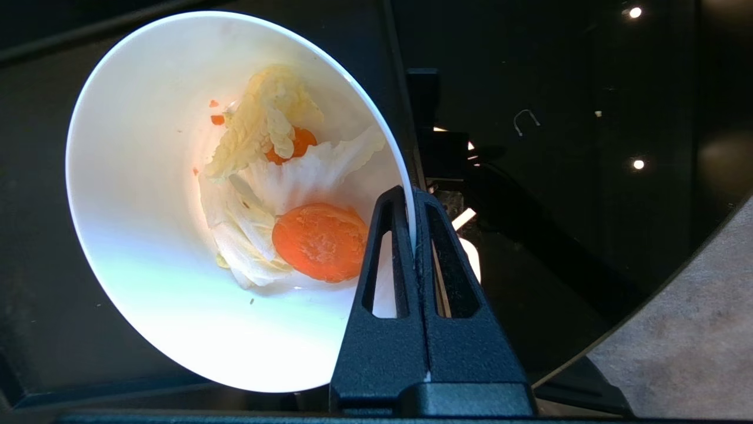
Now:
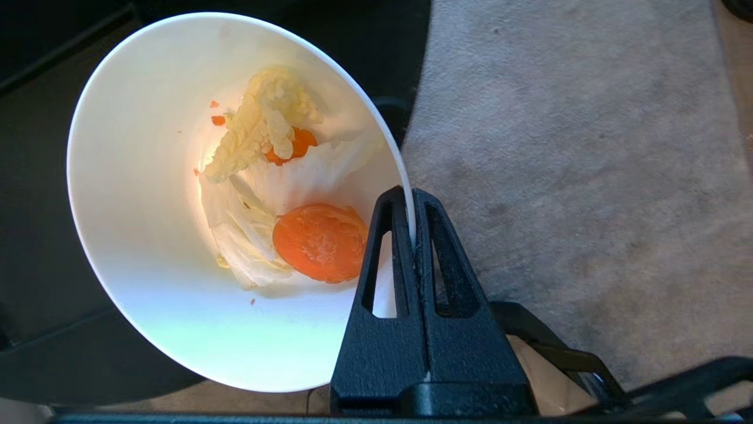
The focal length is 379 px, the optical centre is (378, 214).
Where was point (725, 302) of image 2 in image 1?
out of view
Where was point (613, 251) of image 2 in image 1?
[695, 316]
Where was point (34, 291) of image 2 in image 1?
[79, 343]
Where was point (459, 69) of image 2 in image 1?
hidden
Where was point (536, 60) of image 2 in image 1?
hidden
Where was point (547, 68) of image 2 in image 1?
hidden
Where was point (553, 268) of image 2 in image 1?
[626, 324]
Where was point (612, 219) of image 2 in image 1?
[705, 285]
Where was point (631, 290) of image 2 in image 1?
[701, 358]
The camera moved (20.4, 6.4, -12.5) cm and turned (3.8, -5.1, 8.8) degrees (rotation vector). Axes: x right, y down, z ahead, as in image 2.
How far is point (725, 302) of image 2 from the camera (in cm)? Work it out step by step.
Match in image 1: out of view, so can't triangulate
Depth by eye: about 74.1 cm
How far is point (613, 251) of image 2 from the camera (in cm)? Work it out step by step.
Match in image 1: (695, 316)
Lens distortion: small
Without the rotation = (695, 316) rotated by (-3.8, 5.1, -8.8) degrees = (779, 295)
Shift in x = 779 - 613 = 166 px
Pixels from centre = 779 - 378 = 401 px
Depth = (focal length * move right - pixels from centre * move ahead) / shift = (379 * 20.4 - 401 * (-12.5)) / 166 = (7731.6 - (-5012.5)) / 166 = 12744.1 / 166 = 76.8 cm
